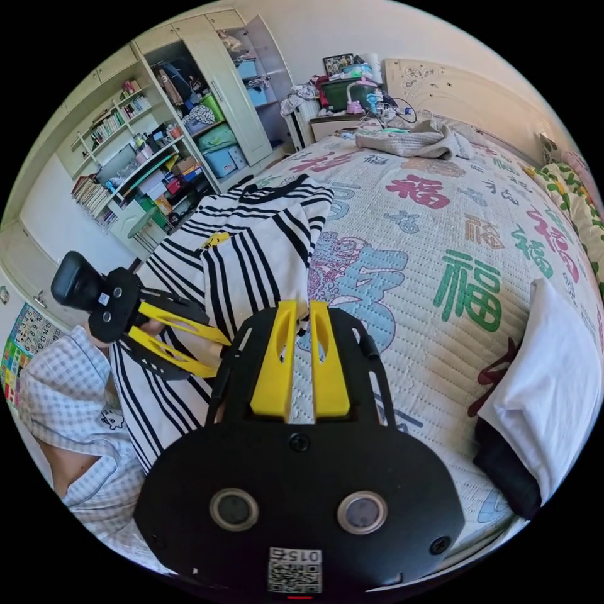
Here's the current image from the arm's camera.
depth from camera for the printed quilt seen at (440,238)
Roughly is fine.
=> 0.19 metres
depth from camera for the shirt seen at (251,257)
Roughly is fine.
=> 0.27 metres
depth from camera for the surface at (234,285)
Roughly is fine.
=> 0.25 metres
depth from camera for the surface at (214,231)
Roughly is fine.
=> 0.37 metres
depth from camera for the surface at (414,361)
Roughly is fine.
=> 0.14 metres
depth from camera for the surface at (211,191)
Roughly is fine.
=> 1.51 metres
